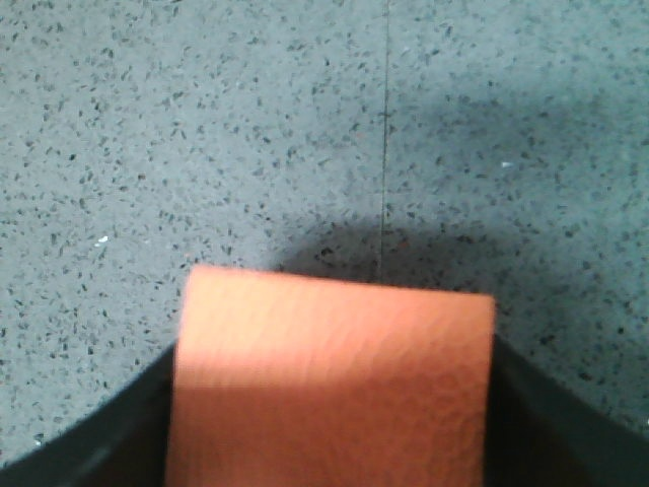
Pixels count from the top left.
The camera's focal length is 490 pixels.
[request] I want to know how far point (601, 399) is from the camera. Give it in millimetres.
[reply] 140mm
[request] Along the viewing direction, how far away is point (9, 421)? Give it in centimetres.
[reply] 15.5cm
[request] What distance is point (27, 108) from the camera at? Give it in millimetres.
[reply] 174mm
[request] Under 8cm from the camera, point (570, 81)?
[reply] No
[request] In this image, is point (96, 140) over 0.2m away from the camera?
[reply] No
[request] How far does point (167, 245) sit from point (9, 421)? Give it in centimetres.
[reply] 7.3cm
